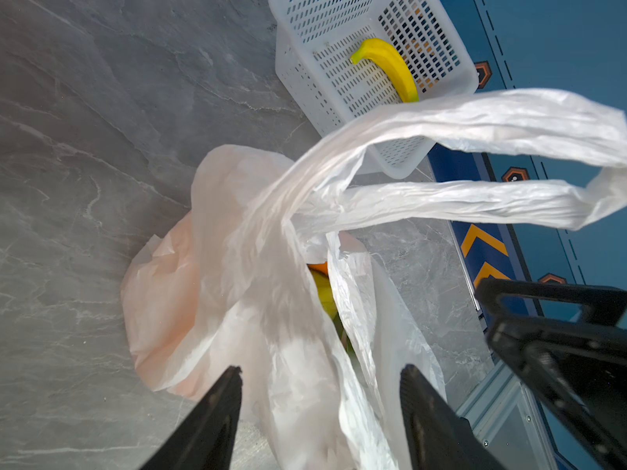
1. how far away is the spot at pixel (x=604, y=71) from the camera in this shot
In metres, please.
0.354 metres
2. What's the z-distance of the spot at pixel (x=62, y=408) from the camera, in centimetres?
24.2 centimetres
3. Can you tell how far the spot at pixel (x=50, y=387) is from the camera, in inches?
9.5 inches
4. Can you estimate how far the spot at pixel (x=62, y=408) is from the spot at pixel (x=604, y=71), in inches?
29.0 inches
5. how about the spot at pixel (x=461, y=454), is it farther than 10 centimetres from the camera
No
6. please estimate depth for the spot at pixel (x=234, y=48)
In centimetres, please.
37.5 centimetres
